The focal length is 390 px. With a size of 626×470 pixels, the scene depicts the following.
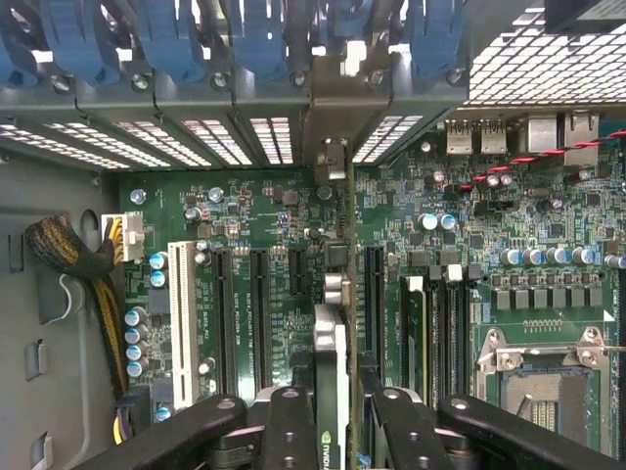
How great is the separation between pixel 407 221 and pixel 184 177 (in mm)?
122

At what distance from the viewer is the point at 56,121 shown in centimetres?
10.9

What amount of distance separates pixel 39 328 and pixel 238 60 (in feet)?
0.442

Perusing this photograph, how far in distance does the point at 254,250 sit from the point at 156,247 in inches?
2.11

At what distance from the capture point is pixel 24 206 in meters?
0.144

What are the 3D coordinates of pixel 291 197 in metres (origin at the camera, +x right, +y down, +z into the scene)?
(-0.011, -0.023, 0.206)

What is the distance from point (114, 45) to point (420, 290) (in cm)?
15.9

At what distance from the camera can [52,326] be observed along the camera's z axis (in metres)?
0.160

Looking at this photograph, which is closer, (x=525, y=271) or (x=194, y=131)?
(x=194, y=131)

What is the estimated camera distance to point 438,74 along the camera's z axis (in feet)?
0.320

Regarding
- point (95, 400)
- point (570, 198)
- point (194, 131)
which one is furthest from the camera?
point (570, 198)

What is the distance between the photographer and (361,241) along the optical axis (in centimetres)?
20.9

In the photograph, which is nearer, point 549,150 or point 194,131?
point 194,131

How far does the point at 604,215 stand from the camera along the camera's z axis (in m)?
0.212

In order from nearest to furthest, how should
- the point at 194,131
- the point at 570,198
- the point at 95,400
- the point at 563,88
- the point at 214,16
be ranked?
the point at 214,16, the point at 194,131, the point at 563,88, the point at 95,400, the point at 570,198

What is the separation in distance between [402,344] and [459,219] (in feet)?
0.245

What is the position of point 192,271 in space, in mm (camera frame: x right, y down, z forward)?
(-63, 17, 202)

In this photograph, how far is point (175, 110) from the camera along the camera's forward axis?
0.337ft

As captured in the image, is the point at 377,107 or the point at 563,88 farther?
the point at 563,88

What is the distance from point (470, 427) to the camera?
94 mm

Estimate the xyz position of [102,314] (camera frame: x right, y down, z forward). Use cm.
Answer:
(-10.4, 3.7, 19.0)

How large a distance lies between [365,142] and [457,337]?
12.4 centimetres

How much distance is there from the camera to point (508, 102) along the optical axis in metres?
0.170
